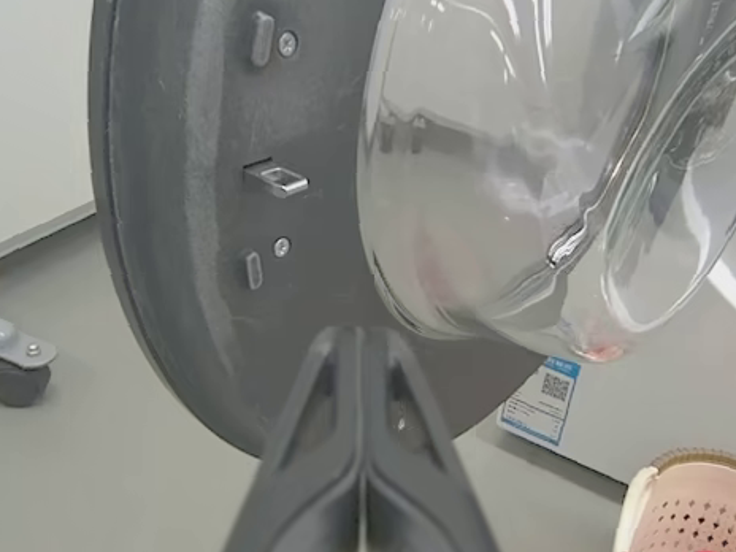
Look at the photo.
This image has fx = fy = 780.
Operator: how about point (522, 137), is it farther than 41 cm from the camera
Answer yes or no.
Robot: No
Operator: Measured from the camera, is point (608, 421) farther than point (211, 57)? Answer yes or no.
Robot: Yes
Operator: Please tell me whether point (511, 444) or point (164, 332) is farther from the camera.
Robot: Point (511, 444)
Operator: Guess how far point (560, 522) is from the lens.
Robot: 74.4 cm
